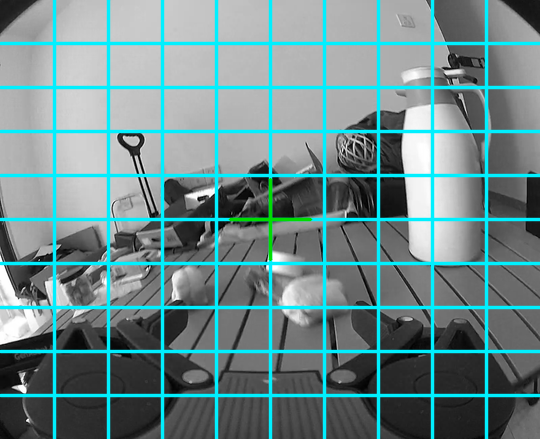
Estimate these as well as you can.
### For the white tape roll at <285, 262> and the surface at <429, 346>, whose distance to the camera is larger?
The white tape roll at <285, 262>.

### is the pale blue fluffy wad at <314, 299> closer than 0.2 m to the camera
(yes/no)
No.

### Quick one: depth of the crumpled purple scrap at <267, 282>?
Roughly 0.399 m.

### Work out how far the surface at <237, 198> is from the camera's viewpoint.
Roughly 1.089 m.

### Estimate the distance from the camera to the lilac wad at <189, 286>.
Roughly 0.388 m.

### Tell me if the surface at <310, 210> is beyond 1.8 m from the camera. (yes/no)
No.

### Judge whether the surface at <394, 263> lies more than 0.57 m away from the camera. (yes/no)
No.

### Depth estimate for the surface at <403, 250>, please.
Roughly 0.427 m.

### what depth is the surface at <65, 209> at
Roughly 1.380 m.

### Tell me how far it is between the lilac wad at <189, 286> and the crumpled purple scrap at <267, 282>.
Roughly 0.126 m.

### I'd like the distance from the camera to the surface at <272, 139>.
Roughly 1.129 m.

